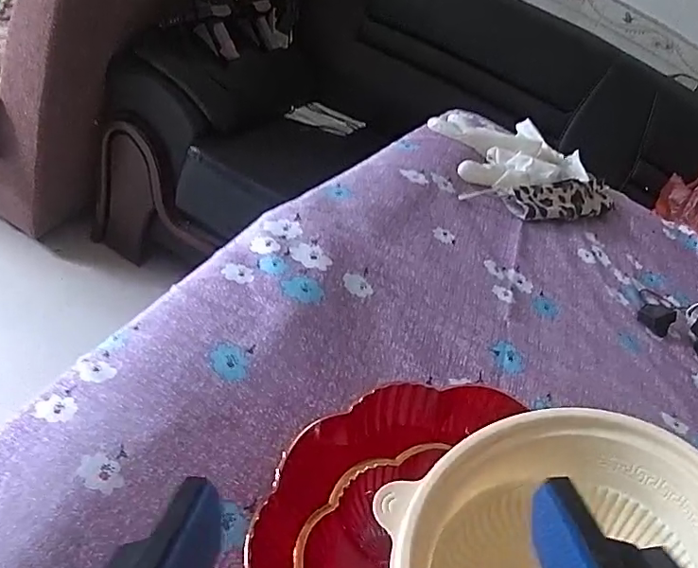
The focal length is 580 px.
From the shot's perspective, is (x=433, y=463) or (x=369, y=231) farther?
(x=369, y=231)

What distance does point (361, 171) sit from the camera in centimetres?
50.4

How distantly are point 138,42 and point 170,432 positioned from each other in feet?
3.972

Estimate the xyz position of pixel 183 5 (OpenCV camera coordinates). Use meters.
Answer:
(-0.386, -0.648, 1.199)

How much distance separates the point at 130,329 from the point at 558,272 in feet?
1.195

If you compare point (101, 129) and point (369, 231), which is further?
point (101, 129)

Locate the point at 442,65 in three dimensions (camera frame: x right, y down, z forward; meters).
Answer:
(0.242, -0.587, 1.469)

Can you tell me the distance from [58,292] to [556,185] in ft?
3.811

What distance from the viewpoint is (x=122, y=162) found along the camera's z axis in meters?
1.320

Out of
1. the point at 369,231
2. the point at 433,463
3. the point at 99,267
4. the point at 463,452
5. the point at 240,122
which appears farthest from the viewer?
the point at 99,267

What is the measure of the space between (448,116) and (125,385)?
1.717 feet

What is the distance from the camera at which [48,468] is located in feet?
0.697

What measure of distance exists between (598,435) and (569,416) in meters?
0.015

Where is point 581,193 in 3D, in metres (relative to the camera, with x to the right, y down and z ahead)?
(0.249, -0.101, 0.589)

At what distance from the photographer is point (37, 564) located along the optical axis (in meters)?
0.179

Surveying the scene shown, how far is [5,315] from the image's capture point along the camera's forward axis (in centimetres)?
117.7

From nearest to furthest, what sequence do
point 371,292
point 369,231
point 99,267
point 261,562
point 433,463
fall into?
point 261,562 → point 433,463 → point 371,292 → point 369,231 → point 99,267

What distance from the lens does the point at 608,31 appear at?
149.4 cm

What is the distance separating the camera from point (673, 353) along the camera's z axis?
459 millimetres

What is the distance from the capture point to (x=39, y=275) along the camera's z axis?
4.260ft

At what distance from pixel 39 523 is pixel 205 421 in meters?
0.092

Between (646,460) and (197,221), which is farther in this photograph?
(197,221)

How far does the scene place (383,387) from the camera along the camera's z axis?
0.256m
